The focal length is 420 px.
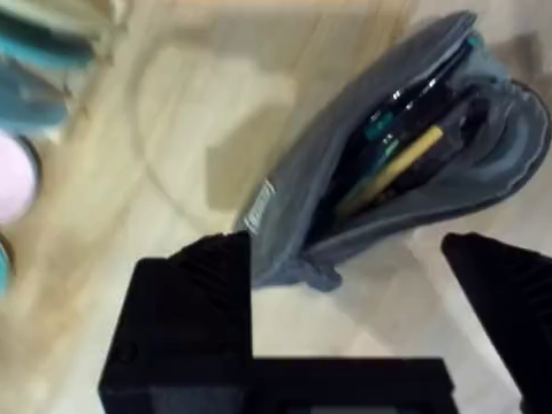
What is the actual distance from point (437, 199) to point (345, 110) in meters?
0.079

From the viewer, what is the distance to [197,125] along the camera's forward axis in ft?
1.108

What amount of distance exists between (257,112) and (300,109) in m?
0.035

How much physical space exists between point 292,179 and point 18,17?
0.192 metres

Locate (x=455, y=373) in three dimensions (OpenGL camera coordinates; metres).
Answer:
(0.157, -0.146, -0.376)

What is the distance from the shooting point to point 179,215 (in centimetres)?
35.4

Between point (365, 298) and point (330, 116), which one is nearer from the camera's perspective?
point (330, 116)

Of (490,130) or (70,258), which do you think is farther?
(70,258)

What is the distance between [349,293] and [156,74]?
242 mm

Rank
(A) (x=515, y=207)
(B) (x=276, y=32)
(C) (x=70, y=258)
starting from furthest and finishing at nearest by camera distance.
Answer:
1. (C) (x=70, y=258)
2. (A) (x=515, y=207)
3. (B) (x=276, y=32)

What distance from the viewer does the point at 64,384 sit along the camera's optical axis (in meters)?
0.392

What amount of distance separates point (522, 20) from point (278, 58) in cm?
17.7

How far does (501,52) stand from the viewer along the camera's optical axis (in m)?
0.319

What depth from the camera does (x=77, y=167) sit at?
13.71 inches

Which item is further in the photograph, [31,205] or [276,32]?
[31,205]

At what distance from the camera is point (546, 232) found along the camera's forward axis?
34.6cm

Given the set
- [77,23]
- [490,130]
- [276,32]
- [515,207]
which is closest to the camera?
[77,23]

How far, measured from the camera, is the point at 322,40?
0.322 meters

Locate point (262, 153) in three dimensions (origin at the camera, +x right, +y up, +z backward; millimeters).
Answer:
(-11, 43, -340)

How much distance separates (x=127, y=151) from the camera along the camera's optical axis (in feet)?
1.129

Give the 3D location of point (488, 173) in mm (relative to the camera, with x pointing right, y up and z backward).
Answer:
(130, 21, -265)

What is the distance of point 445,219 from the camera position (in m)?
0.255

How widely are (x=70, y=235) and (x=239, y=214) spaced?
15.3 cm
